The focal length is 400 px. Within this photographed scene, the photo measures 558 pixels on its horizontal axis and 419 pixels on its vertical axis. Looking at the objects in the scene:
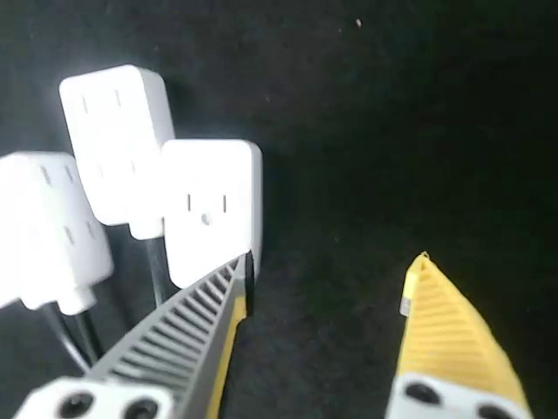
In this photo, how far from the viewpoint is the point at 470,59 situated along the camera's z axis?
0.129 m

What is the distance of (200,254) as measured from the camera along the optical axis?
13.2cm

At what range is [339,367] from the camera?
0.499 feet

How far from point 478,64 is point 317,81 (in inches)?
2.04

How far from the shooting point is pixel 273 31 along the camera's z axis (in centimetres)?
13.8

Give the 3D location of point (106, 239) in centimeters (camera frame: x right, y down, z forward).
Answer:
(-6.2, 1.4, 15.2)

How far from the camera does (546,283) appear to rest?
0.136 meters

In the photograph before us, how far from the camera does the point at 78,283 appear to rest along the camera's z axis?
14.1cm

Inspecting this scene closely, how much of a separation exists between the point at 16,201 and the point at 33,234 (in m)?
0.012

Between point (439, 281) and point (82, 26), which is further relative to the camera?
point (82, 26)

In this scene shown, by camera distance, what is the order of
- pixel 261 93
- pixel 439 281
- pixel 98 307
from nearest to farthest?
pixel 439 281, pixel 261 93, pixel 98 307

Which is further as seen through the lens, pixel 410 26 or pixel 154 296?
pixel 154 296

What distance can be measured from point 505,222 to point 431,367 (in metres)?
0.074

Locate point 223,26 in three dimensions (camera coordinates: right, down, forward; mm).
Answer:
(-16, -62, 140)

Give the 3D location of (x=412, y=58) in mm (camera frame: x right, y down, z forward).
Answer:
(47, -48, 132)

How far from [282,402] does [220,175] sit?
96mm

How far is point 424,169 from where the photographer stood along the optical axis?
13.7 centimetres

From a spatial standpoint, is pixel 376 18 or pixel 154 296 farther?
pixel 154 296

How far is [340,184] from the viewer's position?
0.142 meters

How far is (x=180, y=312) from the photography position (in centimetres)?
10.0

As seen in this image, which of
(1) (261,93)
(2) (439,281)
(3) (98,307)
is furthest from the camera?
(3) (98,307)

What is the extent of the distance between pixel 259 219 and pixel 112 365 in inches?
2.64

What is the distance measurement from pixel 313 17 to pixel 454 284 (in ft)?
0.343
